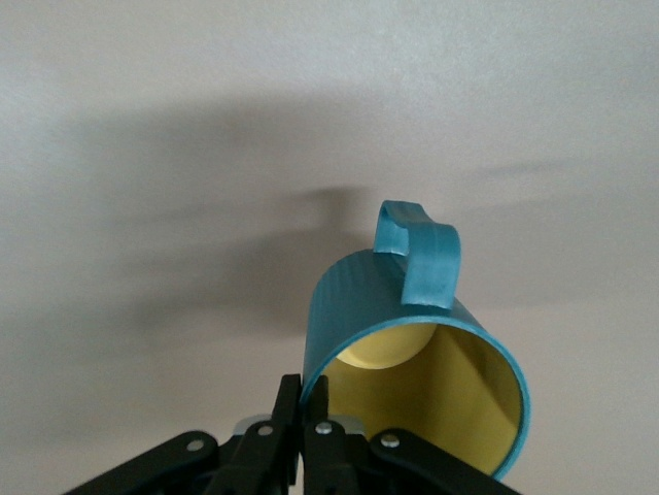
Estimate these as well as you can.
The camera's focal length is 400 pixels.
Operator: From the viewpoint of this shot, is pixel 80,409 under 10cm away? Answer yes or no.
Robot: no
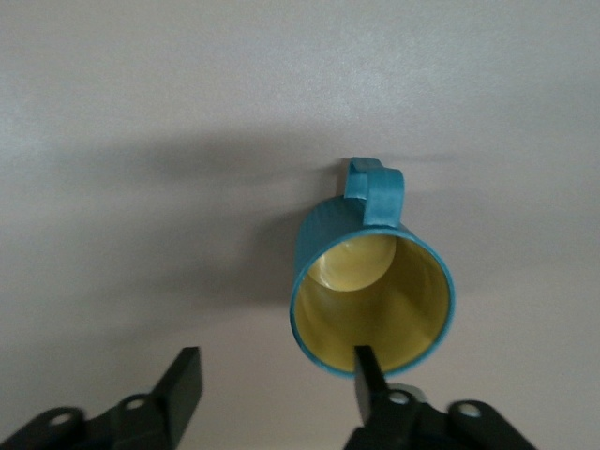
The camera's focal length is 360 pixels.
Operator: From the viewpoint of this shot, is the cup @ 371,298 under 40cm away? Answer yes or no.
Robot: yes
